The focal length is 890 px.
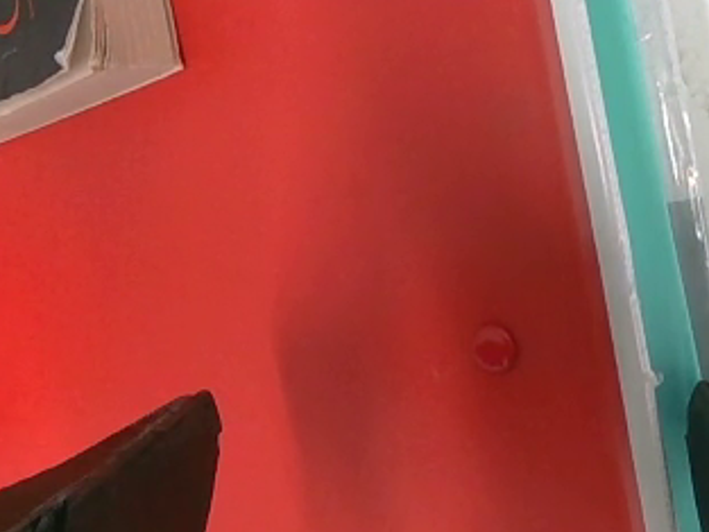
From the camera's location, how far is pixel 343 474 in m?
0.174

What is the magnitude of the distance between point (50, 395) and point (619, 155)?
15.7 centimetres

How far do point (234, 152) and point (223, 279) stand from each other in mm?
26

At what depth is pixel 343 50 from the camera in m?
0.155

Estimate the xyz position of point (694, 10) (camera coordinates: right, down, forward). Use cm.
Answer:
(6.5, -4.9, 16.6)

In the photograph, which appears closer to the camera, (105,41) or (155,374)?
(105,41)

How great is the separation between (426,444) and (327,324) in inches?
1.16

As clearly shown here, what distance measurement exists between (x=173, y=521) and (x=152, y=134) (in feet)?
0.291

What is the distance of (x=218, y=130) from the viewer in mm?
177

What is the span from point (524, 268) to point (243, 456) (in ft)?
0.265

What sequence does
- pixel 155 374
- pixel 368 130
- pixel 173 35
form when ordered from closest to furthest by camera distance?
1. pixel 368 130
2. pixel 173 35
3. pixel 155 374

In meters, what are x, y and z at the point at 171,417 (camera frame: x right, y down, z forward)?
(-0.026, 0.022, 0.131)

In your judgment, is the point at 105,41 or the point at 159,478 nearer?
the point at 159,478

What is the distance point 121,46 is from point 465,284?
3.03 inches

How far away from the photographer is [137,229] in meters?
0.197

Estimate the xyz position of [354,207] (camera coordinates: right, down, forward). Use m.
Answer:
(0.000, -0.010, 0.160)

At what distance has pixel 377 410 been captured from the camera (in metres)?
0.166

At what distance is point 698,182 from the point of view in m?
0.169

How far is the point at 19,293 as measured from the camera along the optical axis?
0.228 meters

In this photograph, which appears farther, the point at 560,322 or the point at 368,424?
the point at 368,424

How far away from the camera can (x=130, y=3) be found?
17.1cm

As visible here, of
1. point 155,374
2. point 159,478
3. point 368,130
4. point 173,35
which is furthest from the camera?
point 155,374

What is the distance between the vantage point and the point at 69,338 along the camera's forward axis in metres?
0.219
